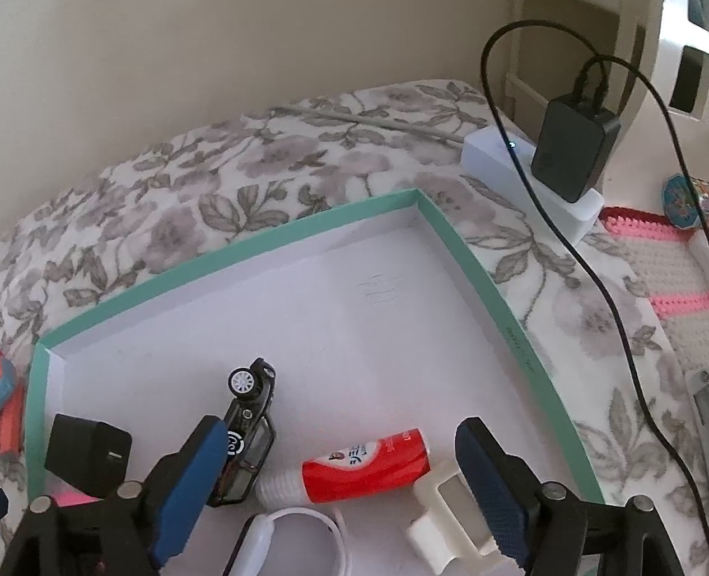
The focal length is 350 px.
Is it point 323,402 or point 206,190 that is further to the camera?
point 206,190

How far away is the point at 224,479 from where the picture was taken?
11.7 cm

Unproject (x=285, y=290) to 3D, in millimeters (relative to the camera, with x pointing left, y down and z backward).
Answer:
(41, 1, -204)

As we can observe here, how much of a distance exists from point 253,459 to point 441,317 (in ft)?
0.394

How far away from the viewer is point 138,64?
0.306 m

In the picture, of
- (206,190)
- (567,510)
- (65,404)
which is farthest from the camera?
(206,190)

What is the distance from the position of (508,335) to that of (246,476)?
13.7 centimetres

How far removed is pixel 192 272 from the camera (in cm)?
19.3

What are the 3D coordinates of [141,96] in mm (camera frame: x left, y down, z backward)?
(270, -263, -338)

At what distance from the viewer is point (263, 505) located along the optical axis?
0.415ft

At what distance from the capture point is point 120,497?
57 mm

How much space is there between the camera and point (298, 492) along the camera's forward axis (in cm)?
12.1

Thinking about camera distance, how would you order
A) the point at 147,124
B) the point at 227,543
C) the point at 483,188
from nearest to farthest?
the point at 227,543, the point at 483,188, the point at 147,124

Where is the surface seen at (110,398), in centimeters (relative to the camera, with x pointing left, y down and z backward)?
(15.5, 6.6, -17.1)

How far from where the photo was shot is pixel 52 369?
0.175 m

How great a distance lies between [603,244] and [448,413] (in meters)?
0.183

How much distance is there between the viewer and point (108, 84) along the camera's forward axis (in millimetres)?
308

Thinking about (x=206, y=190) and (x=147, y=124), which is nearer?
(x=206, y=190)

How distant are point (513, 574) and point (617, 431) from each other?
9.5cm

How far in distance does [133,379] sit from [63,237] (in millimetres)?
254

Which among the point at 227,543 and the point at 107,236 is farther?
the point at 107,236

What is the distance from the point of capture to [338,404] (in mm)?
161

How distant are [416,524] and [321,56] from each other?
471 millimetres
